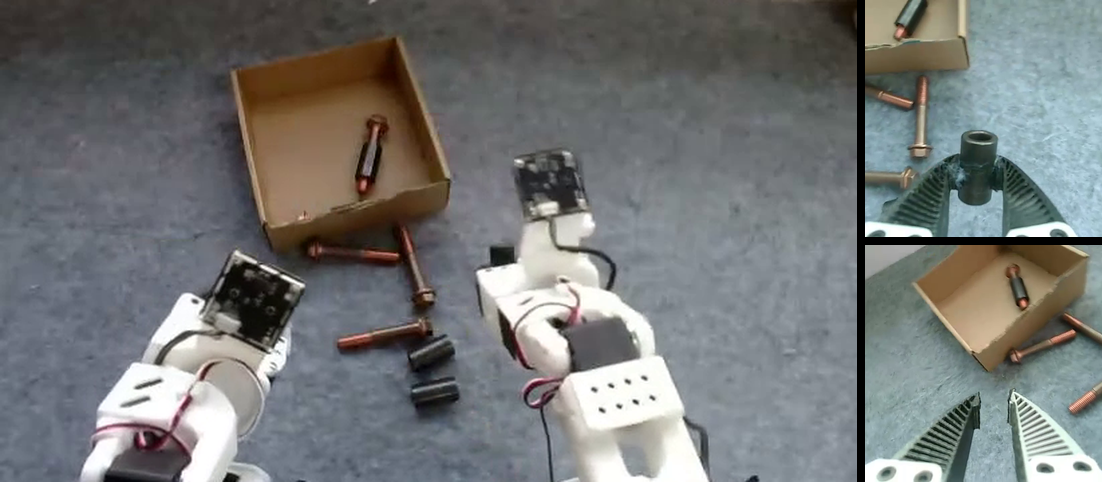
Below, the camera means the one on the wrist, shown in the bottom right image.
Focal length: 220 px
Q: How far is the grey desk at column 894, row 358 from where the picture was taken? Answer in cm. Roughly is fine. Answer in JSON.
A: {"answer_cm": 32}
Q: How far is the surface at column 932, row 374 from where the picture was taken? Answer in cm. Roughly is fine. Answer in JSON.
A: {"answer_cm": 29}
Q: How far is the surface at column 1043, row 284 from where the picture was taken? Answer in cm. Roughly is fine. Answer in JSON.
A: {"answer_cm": 28}
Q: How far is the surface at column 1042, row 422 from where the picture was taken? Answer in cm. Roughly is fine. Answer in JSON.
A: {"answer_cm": 10}
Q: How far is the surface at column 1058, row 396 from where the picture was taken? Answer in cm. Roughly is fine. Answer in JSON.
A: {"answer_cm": 22}
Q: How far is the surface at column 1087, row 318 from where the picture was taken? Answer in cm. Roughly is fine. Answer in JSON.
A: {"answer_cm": 24}
